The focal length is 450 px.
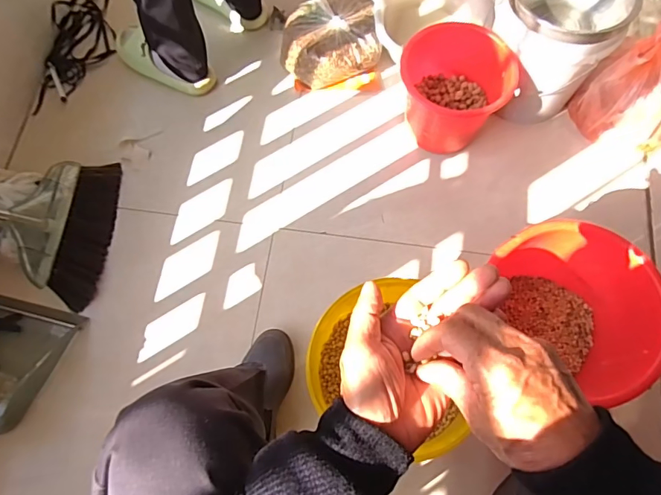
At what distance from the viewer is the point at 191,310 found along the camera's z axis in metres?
0.898

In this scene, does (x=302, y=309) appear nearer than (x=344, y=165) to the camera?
Yes

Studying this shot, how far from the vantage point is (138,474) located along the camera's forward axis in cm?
30.8

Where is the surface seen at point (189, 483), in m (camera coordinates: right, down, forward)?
(-0.102, 0.172, 0.311)

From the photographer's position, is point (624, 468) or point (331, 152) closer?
point (624, 468)

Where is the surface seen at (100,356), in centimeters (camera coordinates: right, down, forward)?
(-45.4, 21.9, 87.7)

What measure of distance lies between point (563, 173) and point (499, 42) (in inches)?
12.06

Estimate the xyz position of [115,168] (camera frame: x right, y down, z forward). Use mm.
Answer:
(-460, -163, 992)

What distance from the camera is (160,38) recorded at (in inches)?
38.39

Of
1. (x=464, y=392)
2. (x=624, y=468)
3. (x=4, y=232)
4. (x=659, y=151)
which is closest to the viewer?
(x=624, y=468)

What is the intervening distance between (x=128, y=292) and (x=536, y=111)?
94.3 cm

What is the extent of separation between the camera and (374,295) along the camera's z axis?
33.8cm

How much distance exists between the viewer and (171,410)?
334 mm

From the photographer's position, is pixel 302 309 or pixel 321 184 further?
pixel 321 184

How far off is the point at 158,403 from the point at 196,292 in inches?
23.23

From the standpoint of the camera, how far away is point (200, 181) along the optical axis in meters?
1.006

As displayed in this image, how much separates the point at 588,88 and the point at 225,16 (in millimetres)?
849

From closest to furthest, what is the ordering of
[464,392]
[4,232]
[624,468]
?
1. [624,468]
2. [464,392]
3. [4,232]

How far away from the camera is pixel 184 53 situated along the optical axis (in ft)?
3.286

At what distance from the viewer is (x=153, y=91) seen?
1.077m

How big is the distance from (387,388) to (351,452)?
0.160 feet

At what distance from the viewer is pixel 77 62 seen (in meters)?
1.109

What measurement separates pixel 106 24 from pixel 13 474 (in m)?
1.036
